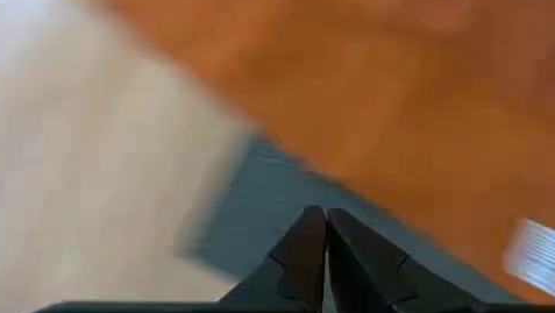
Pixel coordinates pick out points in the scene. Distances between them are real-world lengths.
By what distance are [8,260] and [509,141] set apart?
1.196 feet

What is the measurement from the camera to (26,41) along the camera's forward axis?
29.0 cm

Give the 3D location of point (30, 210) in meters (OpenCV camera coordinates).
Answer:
(-0.174, 0.038, 0.268)

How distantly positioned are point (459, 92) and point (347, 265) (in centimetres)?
24.3

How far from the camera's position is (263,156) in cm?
27.2

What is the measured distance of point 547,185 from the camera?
0.263 metres

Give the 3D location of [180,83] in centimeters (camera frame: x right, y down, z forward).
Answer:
(-7.2, -5.5, 28.3)

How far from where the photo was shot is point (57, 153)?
275mm

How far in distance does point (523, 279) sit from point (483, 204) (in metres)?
0.057

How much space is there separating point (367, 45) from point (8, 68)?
27.1 cm

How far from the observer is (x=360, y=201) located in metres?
0.264

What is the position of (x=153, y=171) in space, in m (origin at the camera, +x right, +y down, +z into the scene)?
(-0.089, 0.011, 0.271)

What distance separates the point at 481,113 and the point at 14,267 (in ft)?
1.145

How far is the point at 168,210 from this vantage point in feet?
0.874

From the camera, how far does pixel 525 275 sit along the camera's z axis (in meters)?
0.252

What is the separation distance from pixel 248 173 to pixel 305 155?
0.043 meters

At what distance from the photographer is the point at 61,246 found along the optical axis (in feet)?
0.863

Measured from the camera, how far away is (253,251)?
10.23 inches
